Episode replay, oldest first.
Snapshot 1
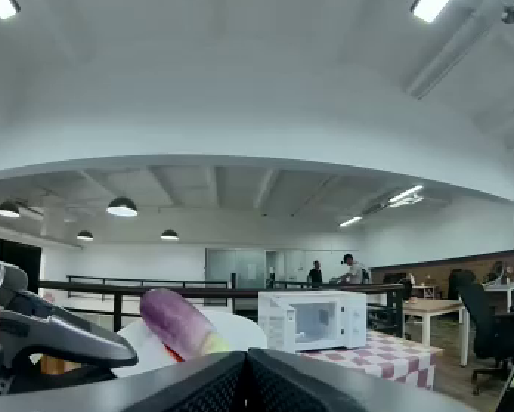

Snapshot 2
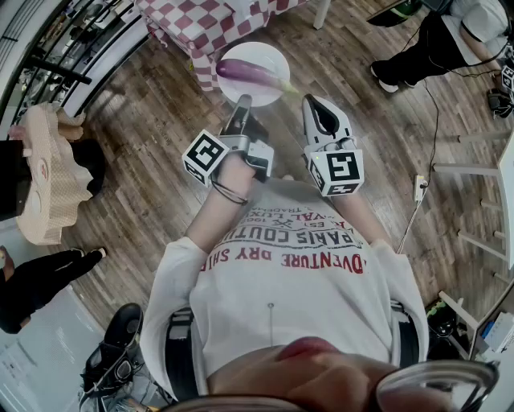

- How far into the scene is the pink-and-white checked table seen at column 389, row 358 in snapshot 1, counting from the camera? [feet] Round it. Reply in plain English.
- The camera sees the pink-and-white checked table seen at column 389, row 358 in snapshot 1 at a depth of 2 feet.
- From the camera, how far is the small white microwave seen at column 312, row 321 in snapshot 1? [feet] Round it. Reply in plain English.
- The depth of the small white microwave seen at column 312, row 321 in snapshot 1 is 4 feet.
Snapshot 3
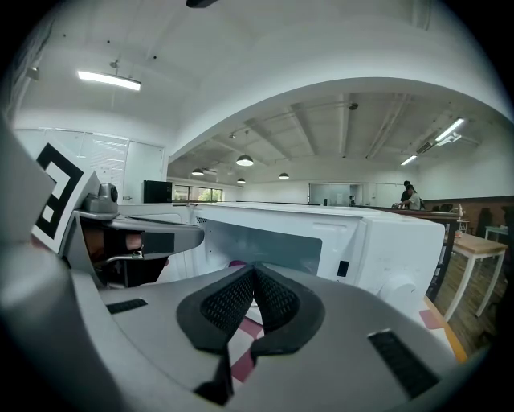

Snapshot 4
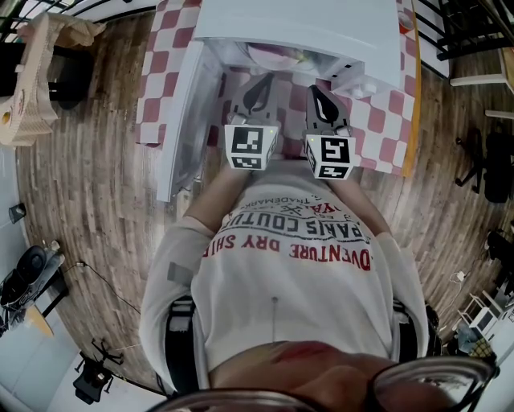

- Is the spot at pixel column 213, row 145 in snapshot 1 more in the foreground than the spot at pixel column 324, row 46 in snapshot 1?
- yep
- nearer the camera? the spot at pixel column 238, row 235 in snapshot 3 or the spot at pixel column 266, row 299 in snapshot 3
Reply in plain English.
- In the comparison between the spot at pixel column 238, row 235 in snapshot 3 and the spot at pixel column 266, row 299 in snapshot 3, the closer to the camera is the spot at pixel column 266, row 299 in snapshot 3.
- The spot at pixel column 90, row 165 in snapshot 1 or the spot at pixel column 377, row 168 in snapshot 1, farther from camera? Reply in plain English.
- Out of the spot at pixel column 90, row 165 in snapshot 1 and the spot at pixel column 377, row 168 in snapshot 1, the one further from the camera is the spot at pixel column 377, row 168 in snapshot 1.
